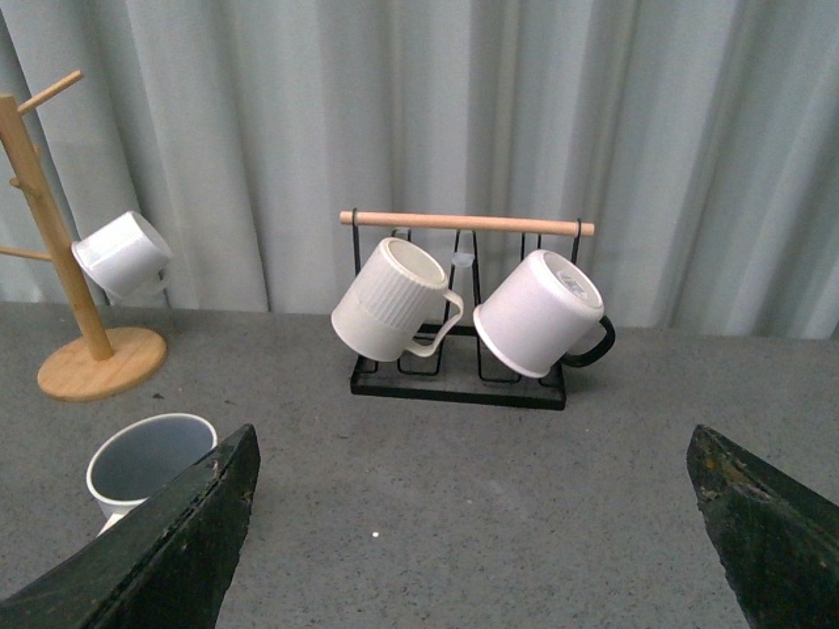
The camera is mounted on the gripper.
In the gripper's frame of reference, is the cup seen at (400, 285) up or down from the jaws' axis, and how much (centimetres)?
Down: 13.6 cm

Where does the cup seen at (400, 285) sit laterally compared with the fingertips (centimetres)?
Left: 2.7 cm

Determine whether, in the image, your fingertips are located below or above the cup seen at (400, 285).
Below

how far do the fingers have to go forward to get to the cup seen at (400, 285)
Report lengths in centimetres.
About 34.5 cm

